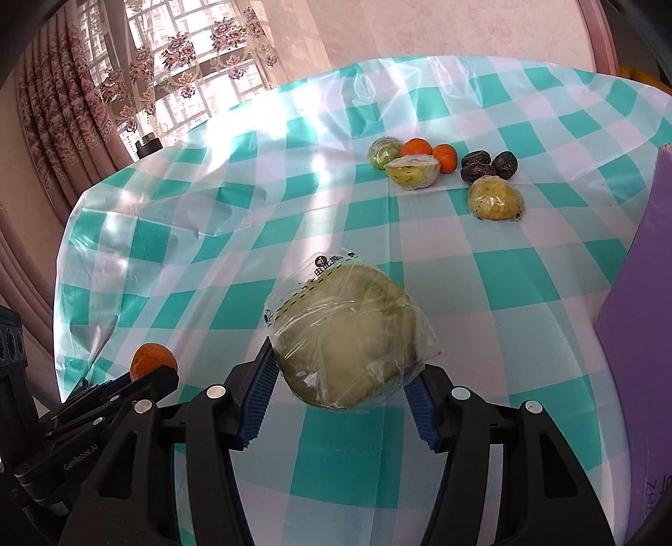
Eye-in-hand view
3D dist the wrapped cut fruit seen at <413, 171> to the wrapped yellow fruit seen at <495, 204>:
9.5 centimetres
the plastic-wrapped green fruit seen at <346, 334> physical width:
6.0 centimetres
far object the wrapped green fruit seen at <383, 152> vs the wrapped yellow fruit seen at <495, 204>:
the wrapped green fruit
